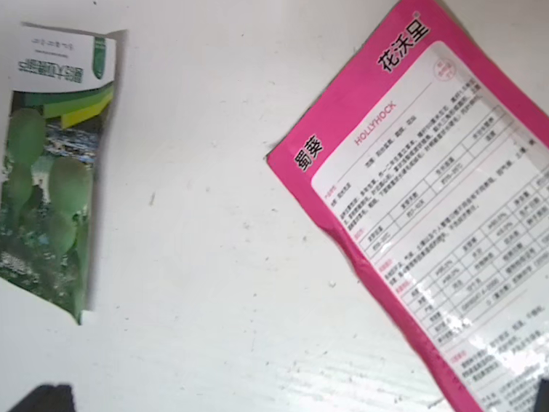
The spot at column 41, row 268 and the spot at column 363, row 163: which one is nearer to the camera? The spot at column 363, row 163
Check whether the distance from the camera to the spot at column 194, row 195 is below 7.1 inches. No
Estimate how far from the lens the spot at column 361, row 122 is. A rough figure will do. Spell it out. Nine inches
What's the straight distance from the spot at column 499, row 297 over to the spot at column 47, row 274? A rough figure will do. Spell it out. Eleven inches
